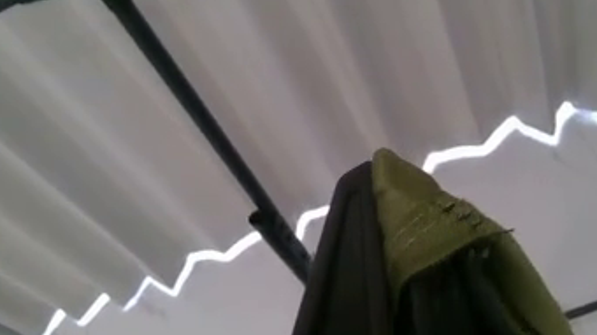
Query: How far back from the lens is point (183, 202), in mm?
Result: roughly 1604 mm
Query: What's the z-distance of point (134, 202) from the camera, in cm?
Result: roughly 157.6 cm
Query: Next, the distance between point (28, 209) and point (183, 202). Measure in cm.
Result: roughly 39.3 cm
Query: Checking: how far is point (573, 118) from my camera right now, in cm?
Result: roughly 155.4 cm
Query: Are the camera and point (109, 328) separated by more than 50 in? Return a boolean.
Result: true
